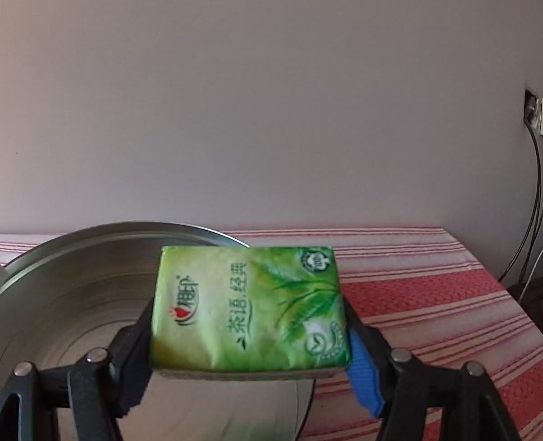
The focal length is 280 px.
The point at (431, 55) — depth? Tell me briefly.
=> Maybe 299 mm.
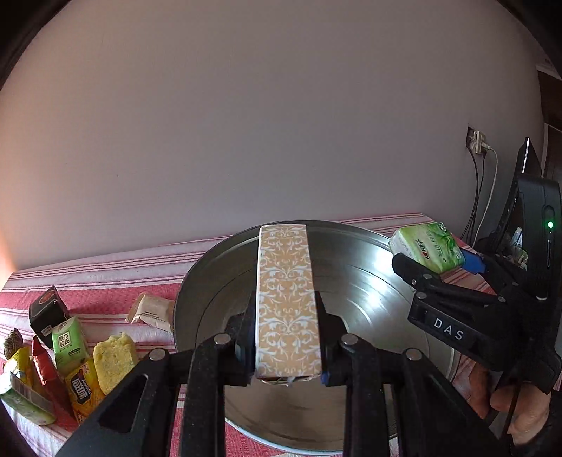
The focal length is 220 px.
The point at (284, 263) — depth? Tell me briefly.
=> Maybe 109 mm.
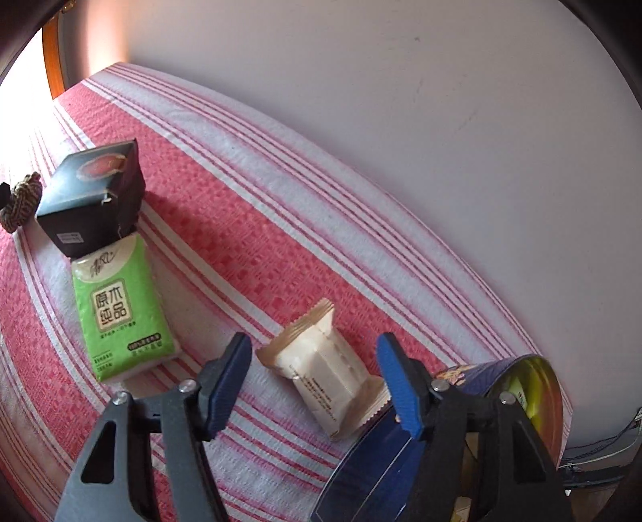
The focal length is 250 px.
The point at (319, 75) — depth? Tell me briefly.
=> Maybe 163 mm.
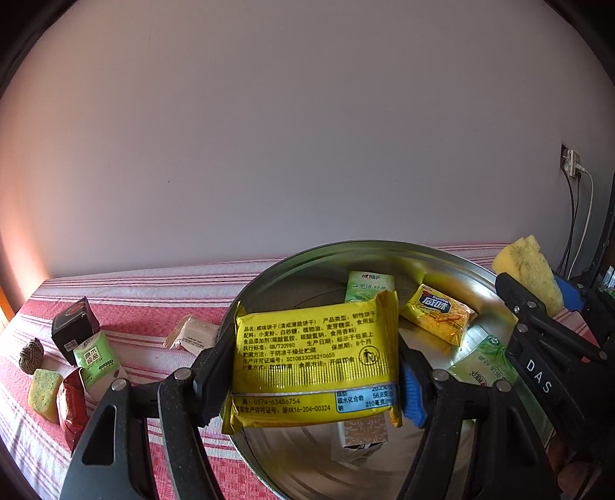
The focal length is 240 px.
The point at (490, 370) — depth? Tell me briefly.
=> Maybe 127 mm.
